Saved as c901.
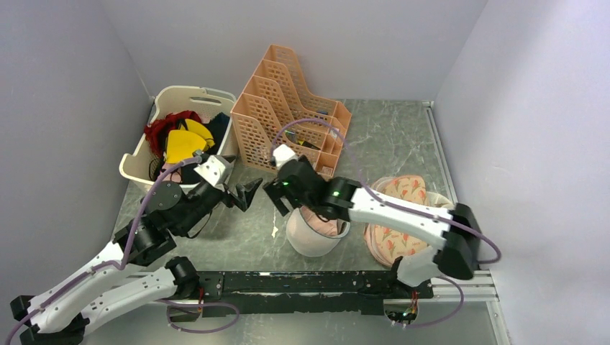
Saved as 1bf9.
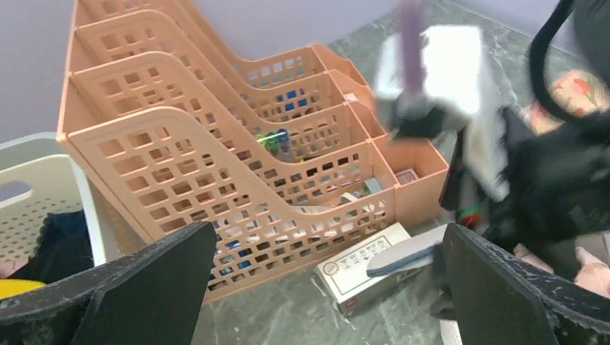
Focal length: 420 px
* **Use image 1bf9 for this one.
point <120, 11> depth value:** 48.4 centimeters
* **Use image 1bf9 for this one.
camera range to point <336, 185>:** 54.8 centimeters
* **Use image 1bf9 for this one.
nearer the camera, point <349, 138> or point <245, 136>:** Point <245, 136>
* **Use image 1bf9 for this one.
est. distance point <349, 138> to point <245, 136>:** 20.2 centimeters
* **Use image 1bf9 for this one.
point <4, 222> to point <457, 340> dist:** 49.3 centimeters
